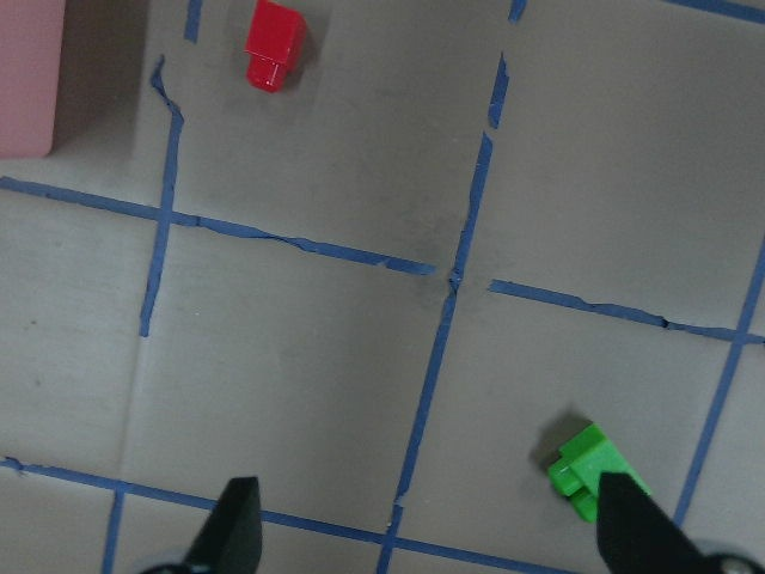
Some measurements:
Query: The red block at [277, 30], left or right of the fingertips, and how much? Use a full sentence.
Result: The left/right gap between the gripper fingers and the red block at [277, 30] measures 8.8 centimeters left.
Query: Relative to the claw's center line in the wrist camera, how far up or down is the red block at [277, 30]? Use a full sentence.
Result: In the tool frame, the up-or-down offset from the tool line to the red block at [277, 30] is 21.0 centimeters up.
Query: Quick check: fingertips to the red block at [277, 30], along the approach axis, how far? Use a full sentence.
Result: Measured along the approach axis, the fingertips are short of the red block at [277, 30] by 25.3 centimeters.
